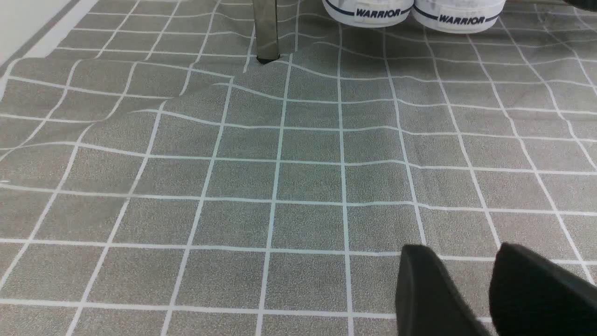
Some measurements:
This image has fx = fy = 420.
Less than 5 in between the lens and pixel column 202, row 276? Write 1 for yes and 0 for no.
0

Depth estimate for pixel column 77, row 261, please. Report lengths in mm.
244

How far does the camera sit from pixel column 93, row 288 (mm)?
233

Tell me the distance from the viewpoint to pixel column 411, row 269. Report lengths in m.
0.101

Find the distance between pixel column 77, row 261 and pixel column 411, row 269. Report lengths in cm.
21.3

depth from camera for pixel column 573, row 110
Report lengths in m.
0.362

